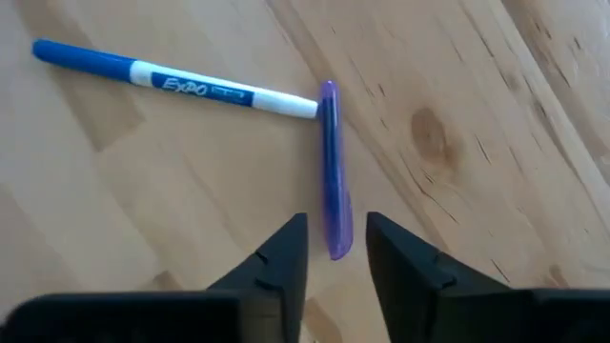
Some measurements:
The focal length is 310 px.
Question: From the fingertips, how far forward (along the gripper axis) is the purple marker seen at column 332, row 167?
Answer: Approx. 5.0 centimetres

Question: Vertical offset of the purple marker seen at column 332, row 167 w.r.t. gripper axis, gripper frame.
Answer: Up: 0.3 centimetres

